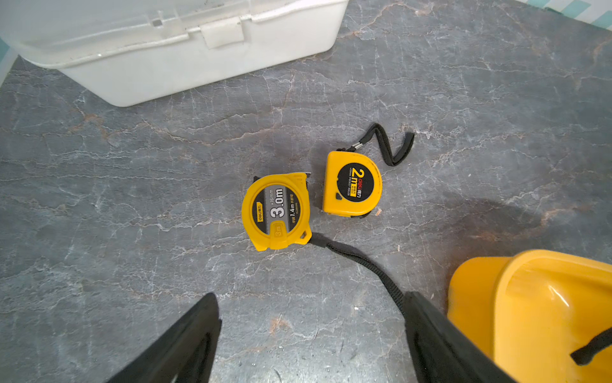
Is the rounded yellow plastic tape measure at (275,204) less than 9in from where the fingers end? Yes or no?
Yes.
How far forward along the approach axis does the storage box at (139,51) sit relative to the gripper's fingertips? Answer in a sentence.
The axial distance from the jaws to the storage box at (139,51) is 123mm.
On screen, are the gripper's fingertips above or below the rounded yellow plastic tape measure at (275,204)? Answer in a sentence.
In the photo, the gripper's fingertips are below the rounded yellow plastic tape measure at (275,204).
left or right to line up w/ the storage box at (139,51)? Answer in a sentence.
To reach the storage box at (139,51), the hand has to go left.
